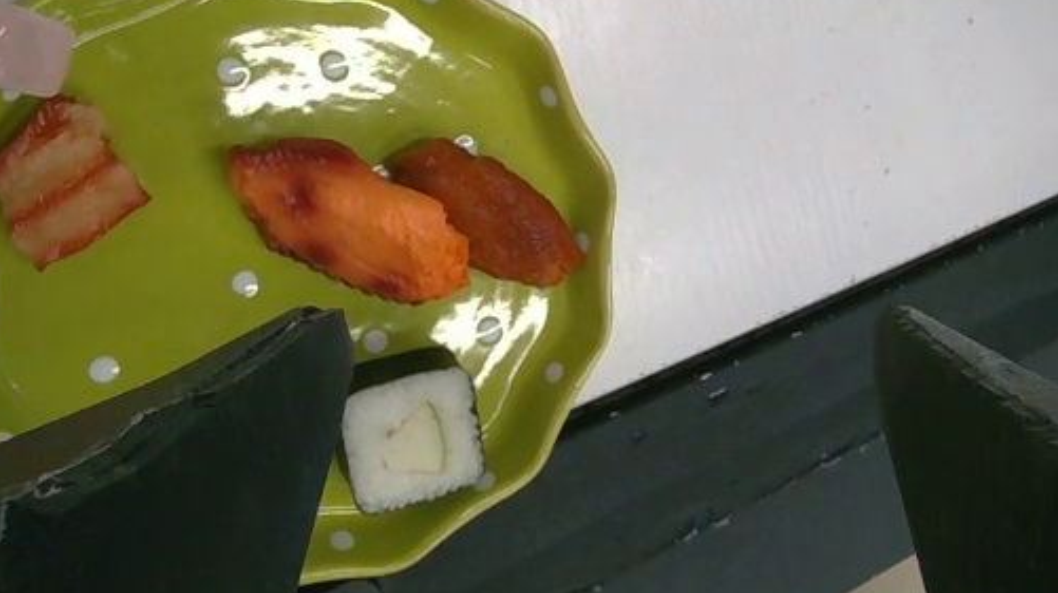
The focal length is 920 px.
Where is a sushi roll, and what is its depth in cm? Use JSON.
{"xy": [414, 458], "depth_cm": 27.4}
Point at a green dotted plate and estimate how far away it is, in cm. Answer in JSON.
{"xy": [265, 32], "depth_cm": 26.1}
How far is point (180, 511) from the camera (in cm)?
9.4
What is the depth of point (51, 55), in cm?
16.9
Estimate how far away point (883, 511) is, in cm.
40.8
